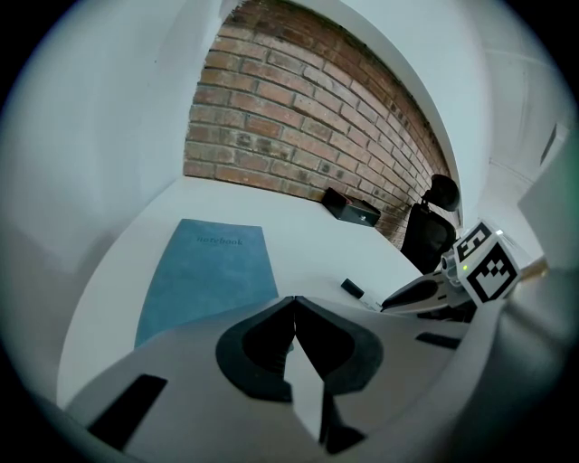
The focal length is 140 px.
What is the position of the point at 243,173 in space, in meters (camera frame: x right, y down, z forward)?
(-0.161, -0.195, 0.436)

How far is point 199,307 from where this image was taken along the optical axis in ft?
0.367

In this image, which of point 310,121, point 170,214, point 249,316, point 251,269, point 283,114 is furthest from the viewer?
point 310,121

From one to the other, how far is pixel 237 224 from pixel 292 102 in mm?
421

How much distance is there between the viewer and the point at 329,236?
35.8 centimetres

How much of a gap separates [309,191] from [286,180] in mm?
114

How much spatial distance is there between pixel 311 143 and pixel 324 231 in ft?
1.069

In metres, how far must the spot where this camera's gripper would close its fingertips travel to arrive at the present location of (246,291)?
0.072

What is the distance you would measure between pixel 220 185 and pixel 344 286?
432 mm

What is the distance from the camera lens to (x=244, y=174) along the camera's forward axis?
17.27 inches

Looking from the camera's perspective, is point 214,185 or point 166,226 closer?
point 166,226

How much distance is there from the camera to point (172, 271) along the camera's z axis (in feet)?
0.419

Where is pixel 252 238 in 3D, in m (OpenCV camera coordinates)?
(-0.065, 0.015, 0.230)

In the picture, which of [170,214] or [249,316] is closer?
[249,316]

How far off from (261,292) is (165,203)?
284 mm

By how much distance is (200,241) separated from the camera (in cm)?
18.1

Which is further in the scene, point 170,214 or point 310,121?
point 310,121

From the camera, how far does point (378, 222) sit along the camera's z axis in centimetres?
82.8

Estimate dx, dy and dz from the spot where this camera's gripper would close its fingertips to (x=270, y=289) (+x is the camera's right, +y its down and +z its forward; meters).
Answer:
(-0.032, 0.021, 0.050)

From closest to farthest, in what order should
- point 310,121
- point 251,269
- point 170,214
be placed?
point 251,269 → point 170,214 → point 310,121

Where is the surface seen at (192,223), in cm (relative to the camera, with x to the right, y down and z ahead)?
(-16.8, -1.0, 20.4)

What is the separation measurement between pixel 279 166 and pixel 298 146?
10.0 cm

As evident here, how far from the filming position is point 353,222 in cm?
52.3

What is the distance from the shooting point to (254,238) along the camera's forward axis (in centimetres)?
23.1

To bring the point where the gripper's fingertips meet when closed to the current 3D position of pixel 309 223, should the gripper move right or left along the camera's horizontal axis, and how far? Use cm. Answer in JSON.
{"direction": "right", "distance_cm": 4.5}

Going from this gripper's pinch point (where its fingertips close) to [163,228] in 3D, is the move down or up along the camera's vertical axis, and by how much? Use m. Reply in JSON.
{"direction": "up", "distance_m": 0.056}

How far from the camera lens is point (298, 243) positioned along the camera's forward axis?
0.928 feet
